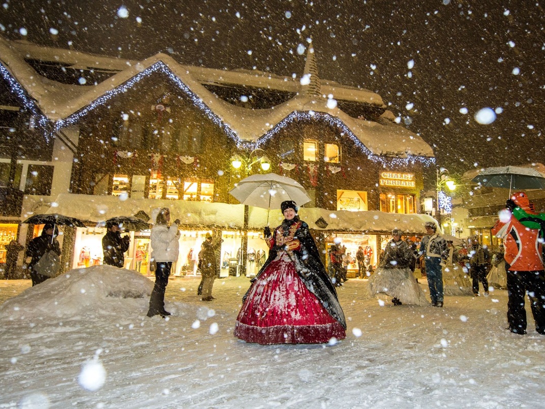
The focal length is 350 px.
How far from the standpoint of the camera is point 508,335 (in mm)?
4569

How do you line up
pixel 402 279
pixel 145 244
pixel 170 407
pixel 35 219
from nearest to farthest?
pixel 170 407, pixel 402 279, pixel 35 219, pixel 145 244

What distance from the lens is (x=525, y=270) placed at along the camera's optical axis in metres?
4.73

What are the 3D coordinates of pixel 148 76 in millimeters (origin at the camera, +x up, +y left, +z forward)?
(7021, 6782, 19303)

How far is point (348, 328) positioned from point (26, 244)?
17.8 meters

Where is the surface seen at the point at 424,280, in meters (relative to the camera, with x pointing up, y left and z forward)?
(-4.46, -8.94, 20.24)

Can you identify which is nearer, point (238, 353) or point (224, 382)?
point (224, 382)

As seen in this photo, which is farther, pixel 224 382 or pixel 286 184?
pixel 286 184

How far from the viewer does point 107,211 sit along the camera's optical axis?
16480 millimetres

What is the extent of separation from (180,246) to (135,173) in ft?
14.9

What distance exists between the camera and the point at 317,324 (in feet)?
13.4

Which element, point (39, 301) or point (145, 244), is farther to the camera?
point (145, 244)

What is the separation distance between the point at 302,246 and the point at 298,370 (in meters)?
1.66

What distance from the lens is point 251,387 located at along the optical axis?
2.71m

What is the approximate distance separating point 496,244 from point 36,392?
1775 inches

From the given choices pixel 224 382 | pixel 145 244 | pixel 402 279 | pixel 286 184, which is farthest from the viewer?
pixel 145 244

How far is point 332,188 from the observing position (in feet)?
68.4

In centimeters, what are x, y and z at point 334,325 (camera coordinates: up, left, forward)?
(-146, -75, 418)

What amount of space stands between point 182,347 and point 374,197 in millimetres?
18839

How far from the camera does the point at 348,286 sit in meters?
14.9

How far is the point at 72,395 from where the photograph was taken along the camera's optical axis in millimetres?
2574

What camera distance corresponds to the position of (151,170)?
18733 millimetres

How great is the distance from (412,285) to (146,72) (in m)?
17.5
